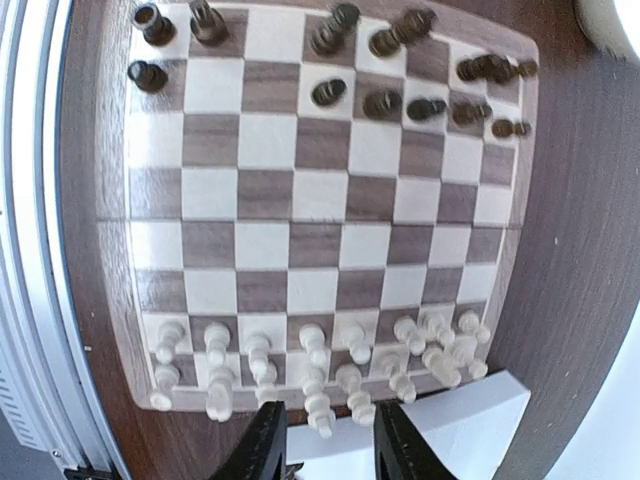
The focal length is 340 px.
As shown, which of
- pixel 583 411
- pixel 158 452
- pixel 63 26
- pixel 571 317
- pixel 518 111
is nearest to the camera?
pixel 63 26

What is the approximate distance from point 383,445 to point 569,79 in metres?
0.327

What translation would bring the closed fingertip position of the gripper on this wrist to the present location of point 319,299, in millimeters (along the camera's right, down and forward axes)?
(-5, -16, 115)

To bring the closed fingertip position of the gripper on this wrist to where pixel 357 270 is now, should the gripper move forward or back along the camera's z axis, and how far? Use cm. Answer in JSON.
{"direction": "forward", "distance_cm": 11.5}

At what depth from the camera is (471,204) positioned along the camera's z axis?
0.212m

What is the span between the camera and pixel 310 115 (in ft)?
0.574

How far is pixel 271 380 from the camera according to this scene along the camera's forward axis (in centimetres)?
20.6

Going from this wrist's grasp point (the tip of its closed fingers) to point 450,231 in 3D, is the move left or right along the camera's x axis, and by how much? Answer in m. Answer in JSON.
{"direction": "right", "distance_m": 0.081}

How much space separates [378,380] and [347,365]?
32 millimetres

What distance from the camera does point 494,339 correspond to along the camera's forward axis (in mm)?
292

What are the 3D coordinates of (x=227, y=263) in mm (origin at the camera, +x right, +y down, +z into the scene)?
(-56, 15, 188)

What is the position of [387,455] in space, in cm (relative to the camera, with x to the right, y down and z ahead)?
(1.7, 5.9, 7.8)

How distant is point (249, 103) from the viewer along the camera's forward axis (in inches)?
6.54

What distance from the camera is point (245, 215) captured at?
0.182m

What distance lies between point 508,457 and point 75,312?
576 mm

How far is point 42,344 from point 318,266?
23.2cm

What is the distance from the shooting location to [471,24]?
177mm

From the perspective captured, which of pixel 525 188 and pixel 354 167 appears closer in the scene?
pixel 354 167

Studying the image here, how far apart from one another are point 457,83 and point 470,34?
1.49 inches

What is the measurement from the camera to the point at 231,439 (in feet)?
0.849

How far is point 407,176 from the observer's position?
197 mm

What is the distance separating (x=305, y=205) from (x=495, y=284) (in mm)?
159

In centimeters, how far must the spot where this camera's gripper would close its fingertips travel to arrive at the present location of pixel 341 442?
19.3

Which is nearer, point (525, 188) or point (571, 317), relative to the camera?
point (525, 188)

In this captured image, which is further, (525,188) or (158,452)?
(158,452)

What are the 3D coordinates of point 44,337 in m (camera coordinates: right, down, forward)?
(-0.220, 0.078, 0.195)

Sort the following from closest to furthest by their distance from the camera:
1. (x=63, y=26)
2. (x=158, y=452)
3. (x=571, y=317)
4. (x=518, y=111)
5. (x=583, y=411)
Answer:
1. (x=63, y=26)
2. (x=518, y=111)
3. (x=158, y=452)
4. (x=571, y=317)
5. (x=583, y=411)
